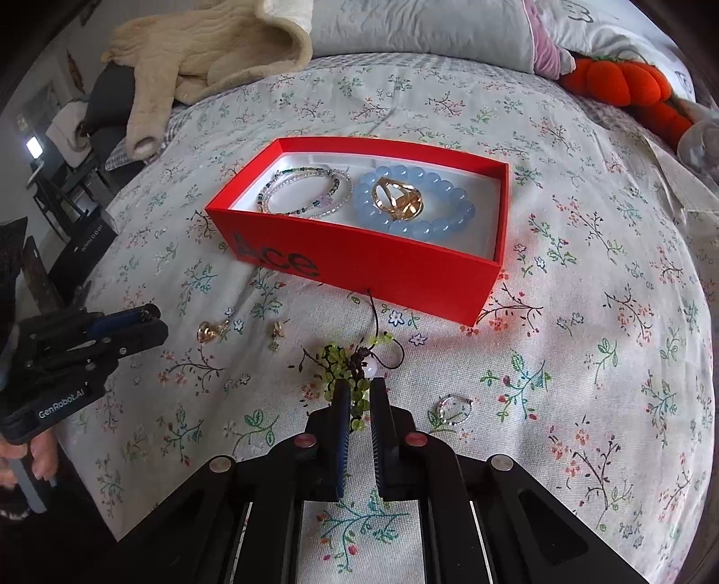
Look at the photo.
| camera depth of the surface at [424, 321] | 15.7 cm |
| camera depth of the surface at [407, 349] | 15.0 cm |
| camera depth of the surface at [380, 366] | 14.7 cm |
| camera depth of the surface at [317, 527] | 10.5 cm |
